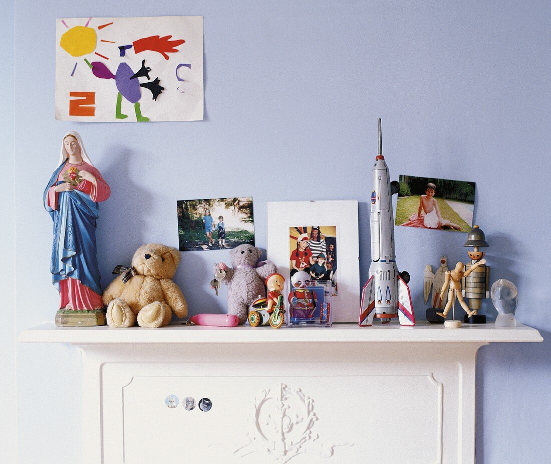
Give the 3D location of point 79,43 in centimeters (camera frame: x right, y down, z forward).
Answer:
(-52, -50, 127)

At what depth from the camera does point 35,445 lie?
4.13ft

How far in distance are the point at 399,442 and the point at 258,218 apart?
0.67 meters

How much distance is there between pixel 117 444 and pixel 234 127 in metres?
0.87

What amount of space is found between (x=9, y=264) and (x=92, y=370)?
1.36 ft

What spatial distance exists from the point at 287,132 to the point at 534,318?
799 millimetres

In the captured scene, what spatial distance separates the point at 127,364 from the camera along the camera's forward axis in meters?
1.24

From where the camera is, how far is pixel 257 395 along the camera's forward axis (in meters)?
1.22

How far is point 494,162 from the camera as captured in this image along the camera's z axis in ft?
4.11

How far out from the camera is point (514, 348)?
124 cm

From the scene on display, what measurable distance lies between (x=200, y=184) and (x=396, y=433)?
2.66ft

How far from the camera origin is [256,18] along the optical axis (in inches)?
50.0

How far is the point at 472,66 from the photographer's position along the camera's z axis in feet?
4.12

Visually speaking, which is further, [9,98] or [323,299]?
[9,98]

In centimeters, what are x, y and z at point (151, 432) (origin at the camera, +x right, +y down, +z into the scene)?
(-32, 51, 124)

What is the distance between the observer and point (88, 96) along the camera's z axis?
1.27 metres

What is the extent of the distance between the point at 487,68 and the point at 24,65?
122cm

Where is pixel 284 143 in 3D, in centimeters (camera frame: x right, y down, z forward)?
(2, -23, 127)

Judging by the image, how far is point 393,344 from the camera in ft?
3.92
